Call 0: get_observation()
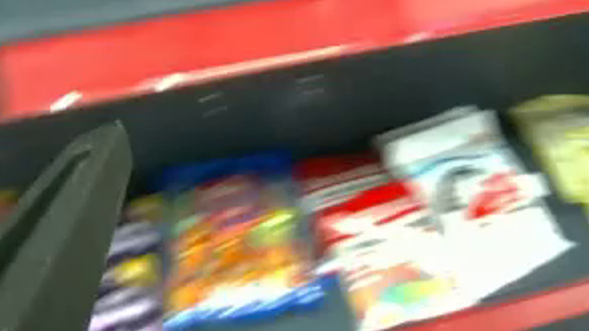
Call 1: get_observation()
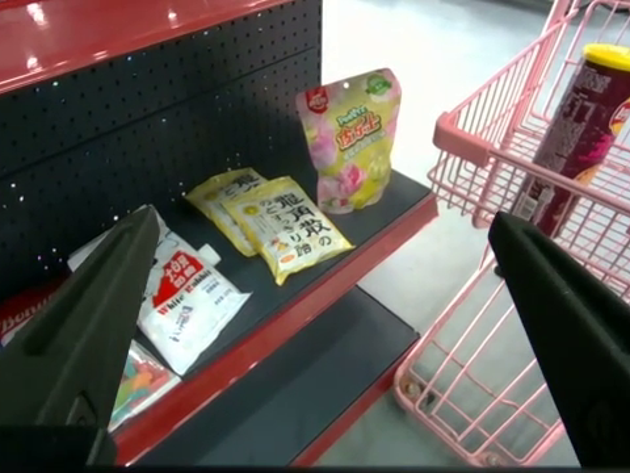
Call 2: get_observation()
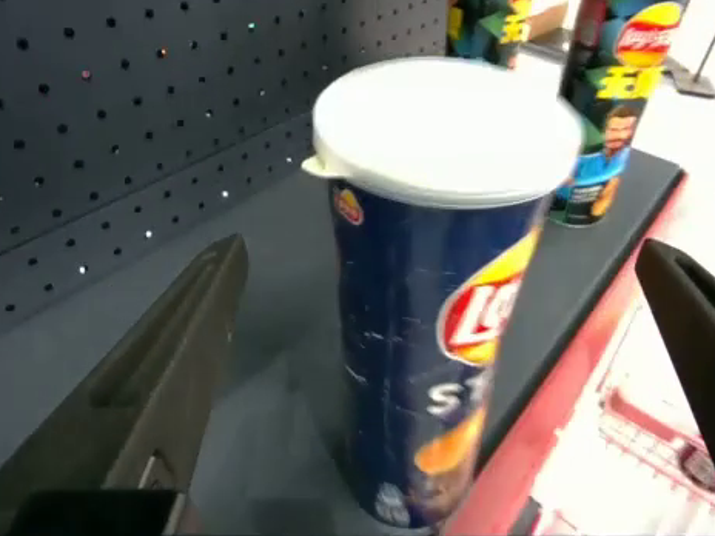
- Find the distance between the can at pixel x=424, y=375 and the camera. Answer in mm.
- The depth is 159 millimeters.
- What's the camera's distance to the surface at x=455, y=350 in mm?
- Roughly 150 millimeters.
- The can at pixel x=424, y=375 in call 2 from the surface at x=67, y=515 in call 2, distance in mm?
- About 111 millimeters, straight-line.
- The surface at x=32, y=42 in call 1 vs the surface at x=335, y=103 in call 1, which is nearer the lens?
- The surface at x=32, y=42 in call 1 is closer to the camera.
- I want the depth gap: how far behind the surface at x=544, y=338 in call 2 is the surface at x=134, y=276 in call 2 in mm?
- The gap is 65 millimeters.
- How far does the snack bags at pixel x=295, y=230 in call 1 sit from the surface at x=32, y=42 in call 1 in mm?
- Somewhere around 443 millimeters.
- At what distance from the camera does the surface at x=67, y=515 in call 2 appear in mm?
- Approximately 64 millimeters.
